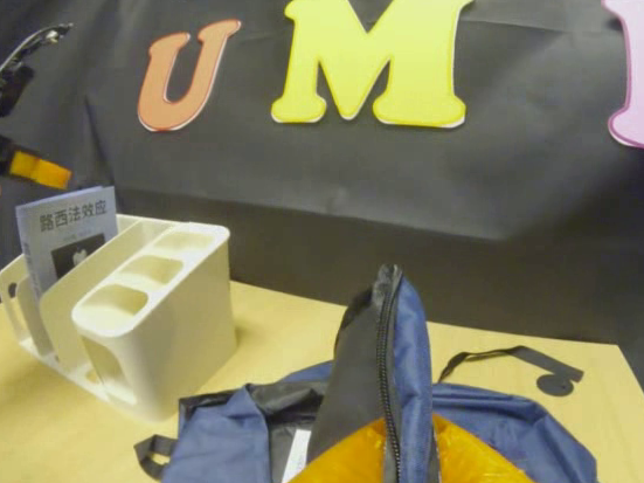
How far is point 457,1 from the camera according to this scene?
478mm

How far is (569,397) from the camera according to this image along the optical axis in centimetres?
38.7

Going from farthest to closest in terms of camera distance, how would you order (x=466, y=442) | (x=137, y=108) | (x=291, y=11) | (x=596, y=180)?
(x=137, y=108)
(x=291, y=11)
(x=596, y=180)
(x=466, y=442)

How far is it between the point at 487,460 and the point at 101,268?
0.501m

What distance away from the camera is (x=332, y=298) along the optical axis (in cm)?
69.5

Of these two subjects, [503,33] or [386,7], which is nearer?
[503,33]

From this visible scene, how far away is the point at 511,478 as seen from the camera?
0.079 metres

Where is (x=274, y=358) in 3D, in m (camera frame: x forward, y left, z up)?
(0.518, 0.073, -0.183)

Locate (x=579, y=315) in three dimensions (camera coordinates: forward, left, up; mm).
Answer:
(497, -402, -126)

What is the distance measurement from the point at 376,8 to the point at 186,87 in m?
0.485

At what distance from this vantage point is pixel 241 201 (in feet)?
2.445

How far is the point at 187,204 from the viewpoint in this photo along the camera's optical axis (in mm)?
830

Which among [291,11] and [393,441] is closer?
[393,441]

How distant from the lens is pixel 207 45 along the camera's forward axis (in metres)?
0.775

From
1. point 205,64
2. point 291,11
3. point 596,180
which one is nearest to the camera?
point 596,180

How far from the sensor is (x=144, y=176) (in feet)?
2.973

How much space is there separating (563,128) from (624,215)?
0.164 meters

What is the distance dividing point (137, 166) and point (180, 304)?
69.9 centimetres

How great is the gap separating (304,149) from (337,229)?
174 mm

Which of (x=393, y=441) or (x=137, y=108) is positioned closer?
(x=393, y=441)

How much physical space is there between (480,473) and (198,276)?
1.273 feet

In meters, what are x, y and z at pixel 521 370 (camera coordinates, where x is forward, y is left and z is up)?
(0.466, -0.281, -0.207)

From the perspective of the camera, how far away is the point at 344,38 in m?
0.595
